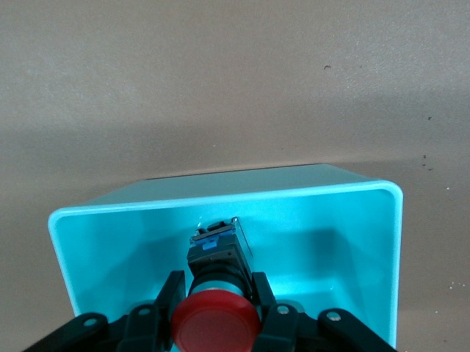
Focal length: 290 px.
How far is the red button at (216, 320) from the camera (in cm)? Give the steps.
Physical size ≈ 3.6 cm
Edges: (171, 320), (259, 320)
Size in the image = 259 - 171 = 88 px
Depth = focal length * physical size / size in the image = 290 * 3.6 / 88 = 11.9 cm
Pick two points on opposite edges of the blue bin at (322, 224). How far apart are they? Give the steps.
Physical size ≈ 14.1 cm
Edges: (49, 227), (399, 258)
Size in the image = sqrt((399 - 49)^2 + (258 - 227)^2) = 351 px
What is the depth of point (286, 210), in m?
0.183
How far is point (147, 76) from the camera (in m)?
0.165
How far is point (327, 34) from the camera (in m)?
0.156
